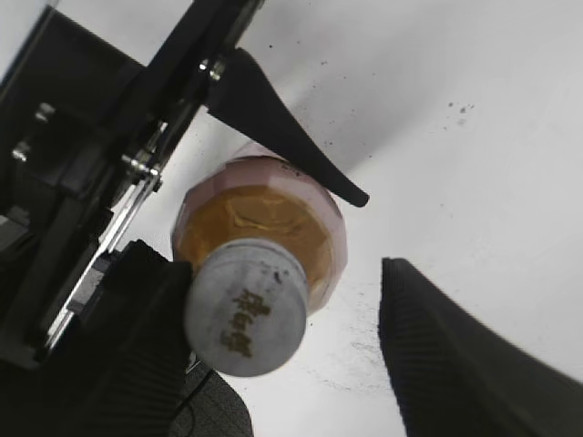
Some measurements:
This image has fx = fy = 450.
Input: Could you tell me how far to the left or right the cap located at 247,315 is from the fingers?
Output: Estimate: 1.0cm left.
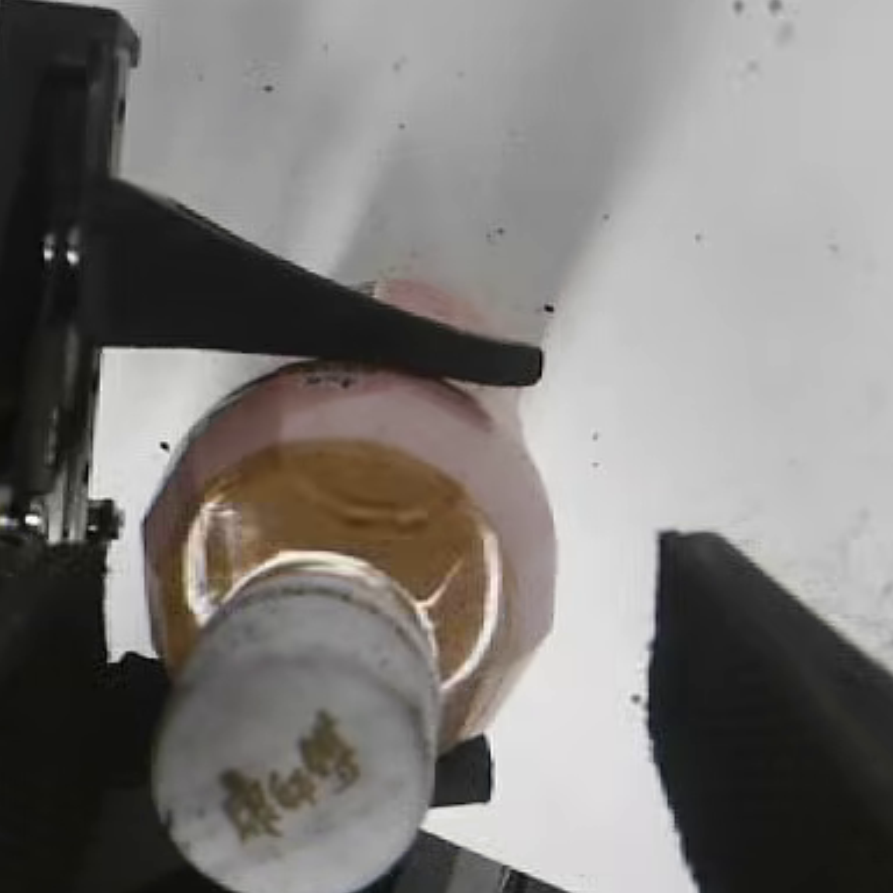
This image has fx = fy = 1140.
Input: Could you tell me how far to the left or right the cap located at 301,740 is from the fingers?
Output: Estimate: 0.9cm left.
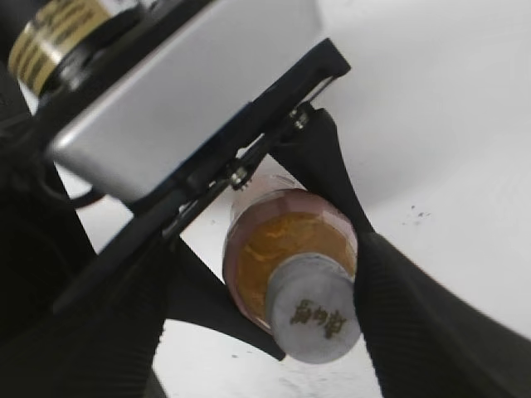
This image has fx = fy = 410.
Input: Could you tell me how far to the left or right the cap located at 315,317 is from the fingers?
Output: Estimate: 1.5cm right.
